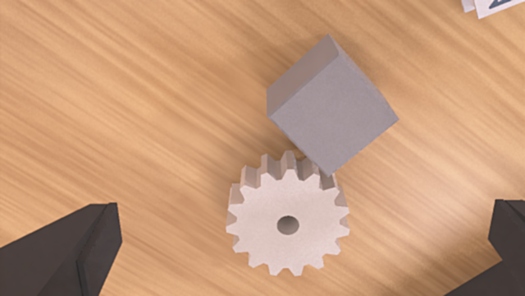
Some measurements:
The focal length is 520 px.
**Question:** The gripper needs to line up with the block @ [328, 106]; what side-to-side move does that take in millimetres? Reply in plain English.
**Answer:** Best guess: 7 millimeters right.

**Question:** Find: distance between gripper tips and the gear. Give it in millimetres. Reply in plain English.
**Answer:** It's 29 millimeters.

**Question:** gripper-frame offset to the surface at [445, 223] in millimetres? Reply in plain English.
**Answer:** Should be 53 millimeters right, 26 millimeters down and 42 millimeters forward.

**Question:** Does the end effector need a leftward or rightward shift to align with the surface at [231, 119]? Reply in plain English.
**Answer:** The surface at [231, 119]? left.

**Question:** Which vertical adjustment, up or down in the camera picture, aims the jaws straight at the block @ [328, 106]? Reply in plain English.
**Answer:** I'd say up.

**Question:** From the tips of the fingers, how far is it to the surface at [265, 175] in millimetres? Reply in plain English.
**Answer:** That's about 29 millimeters.

**Question:** How far should the fingers shift up or down, in the wrist frame, to be in line with the surface at [231, 119] in millimetres? Reply in plain English.
**Answer:** 12 millimeters up in the wrist view.

